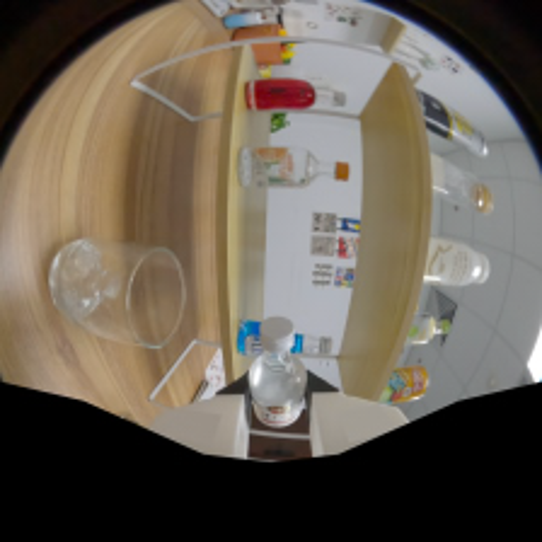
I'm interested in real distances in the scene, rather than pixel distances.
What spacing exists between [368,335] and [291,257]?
1790 millimetres

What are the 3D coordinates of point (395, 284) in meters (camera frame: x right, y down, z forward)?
(0.127, 0.012, 0.190)

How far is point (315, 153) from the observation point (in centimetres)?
172.1

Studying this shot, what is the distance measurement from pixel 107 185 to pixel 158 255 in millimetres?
156

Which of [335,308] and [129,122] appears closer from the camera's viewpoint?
[129,122]

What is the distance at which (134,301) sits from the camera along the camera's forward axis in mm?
147

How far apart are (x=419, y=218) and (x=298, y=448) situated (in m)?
2.88

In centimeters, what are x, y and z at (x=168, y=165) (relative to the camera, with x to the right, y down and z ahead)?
(-16.8, -17.4, 28.3)

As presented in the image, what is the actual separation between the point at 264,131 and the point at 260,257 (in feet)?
0.64

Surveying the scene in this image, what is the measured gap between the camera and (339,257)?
196.2cm

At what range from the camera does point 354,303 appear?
339 mm

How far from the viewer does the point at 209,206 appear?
0.47 m

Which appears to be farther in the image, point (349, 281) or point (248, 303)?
point (349, 281)

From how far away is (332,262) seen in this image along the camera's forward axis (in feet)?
6.51

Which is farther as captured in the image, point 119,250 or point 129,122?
point 129,122

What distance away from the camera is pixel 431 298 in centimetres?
187.7

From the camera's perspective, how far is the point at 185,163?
33.1cm
